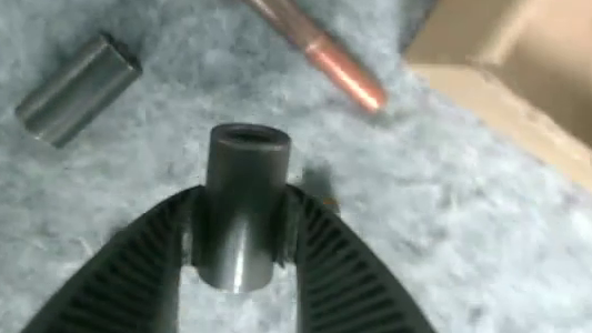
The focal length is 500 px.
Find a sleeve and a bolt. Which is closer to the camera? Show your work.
Sleeve: pixel (247, 158), depth ≈ 10.6 cm
Bolt: pixel (280, 18), depth ≈ 14.9 cm
Depths: 10.6 < 14.9
Closer to the camera: sleeve
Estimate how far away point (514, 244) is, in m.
0.171
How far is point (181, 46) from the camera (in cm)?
15.5
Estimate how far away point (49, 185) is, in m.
0.156
